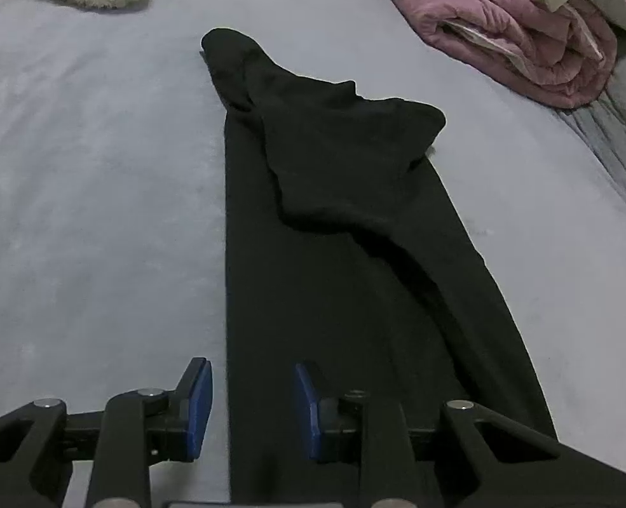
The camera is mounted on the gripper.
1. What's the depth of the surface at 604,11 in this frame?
roughly 81.9 centimetres
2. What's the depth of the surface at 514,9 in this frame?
roughly 81.3 centimetres
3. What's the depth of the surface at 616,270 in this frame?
roughly 55.8 centimetres
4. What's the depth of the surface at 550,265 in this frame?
roughly 45.6 centimetres
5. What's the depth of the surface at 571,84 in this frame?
roughly 95.2 centimetres
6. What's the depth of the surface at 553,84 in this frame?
roughly 93.9 centimetres
